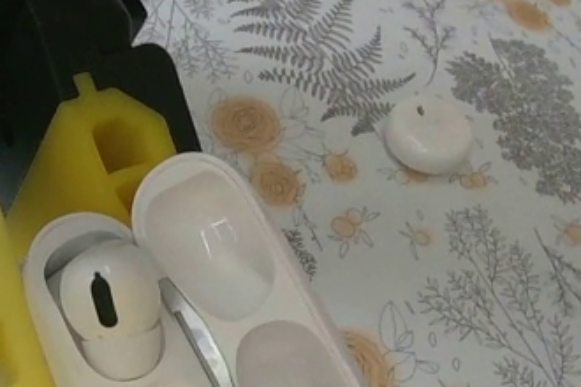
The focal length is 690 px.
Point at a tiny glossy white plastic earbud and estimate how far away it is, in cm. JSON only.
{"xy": [108, 287], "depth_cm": 10.4}
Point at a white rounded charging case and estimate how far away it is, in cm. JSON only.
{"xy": [201, 226], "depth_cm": 11.5}
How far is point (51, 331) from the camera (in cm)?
10.6
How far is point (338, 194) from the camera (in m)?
0.368
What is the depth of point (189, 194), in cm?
11.5
